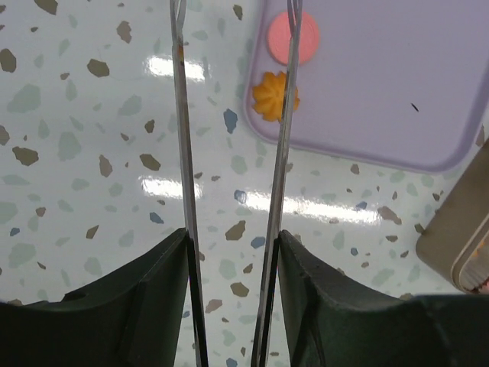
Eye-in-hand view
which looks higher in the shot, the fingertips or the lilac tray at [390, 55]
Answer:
the lilac tray at [390, 55]
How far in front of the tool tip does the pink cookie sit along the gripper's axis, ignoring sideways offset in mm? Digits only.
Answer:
183
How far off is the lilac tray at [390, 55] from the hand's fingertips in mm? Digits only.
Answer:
227
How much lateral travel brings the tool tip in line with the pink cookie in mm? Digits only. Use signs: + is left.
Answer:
-35
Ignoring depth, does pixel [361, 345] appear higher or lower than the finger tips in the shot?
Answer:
lower
